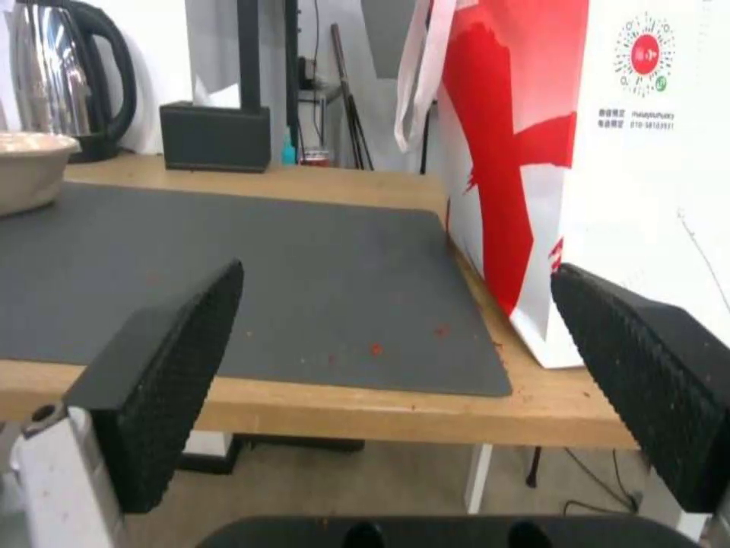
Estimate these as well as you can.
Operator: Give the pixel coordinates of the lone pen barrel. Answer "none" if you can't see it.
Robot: none
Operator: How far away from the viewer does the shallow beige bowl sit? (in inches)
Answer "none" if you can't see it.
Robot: Around 19.1 in
